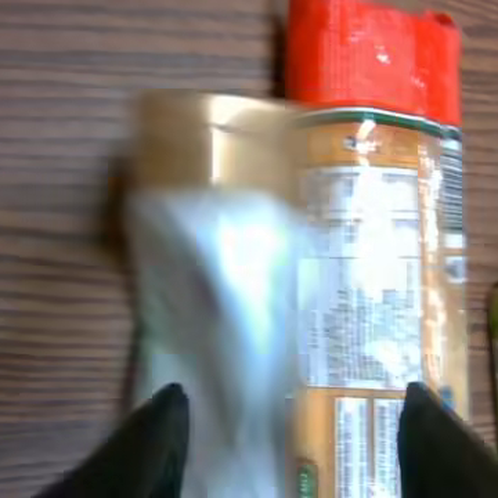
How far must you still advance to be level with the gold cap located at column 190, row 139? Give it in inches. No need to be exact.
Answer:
3 inches in the pointing direction.
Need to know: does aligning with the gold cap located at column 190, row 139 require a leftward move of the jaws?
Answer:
yes
